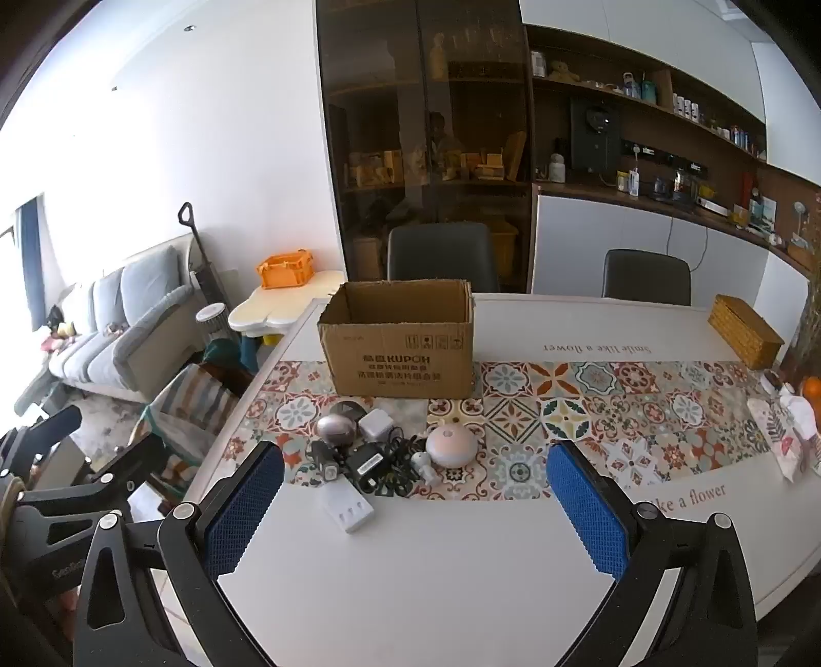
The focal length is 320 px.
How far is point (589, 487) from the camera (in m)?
0.080
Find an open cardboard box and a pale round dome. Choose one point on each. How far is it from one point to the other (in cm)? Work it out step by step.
Open cardboard box: at (403, 340), depth ≈ 44.6 cm
Pale round dome: at (450, 445), depth ≈ 40.4 cm
Difference in the image plane ≈ 15.3 cm
Depth difference = 44.6 − 40.4 = 4.2 cm
Straight-line distance = √(difference in the image plane² + depth difference²) = √(15.3² + 4.2²) = 15.9 cm
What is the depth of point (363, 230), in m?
1.372
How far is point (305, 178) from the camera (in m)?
1.465
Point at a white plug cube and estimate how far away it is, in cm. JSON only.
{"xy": [375, 424], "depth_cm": 44.8}
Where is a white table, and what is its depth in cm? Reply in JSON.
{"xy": [462, 564], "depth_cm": 29.8}
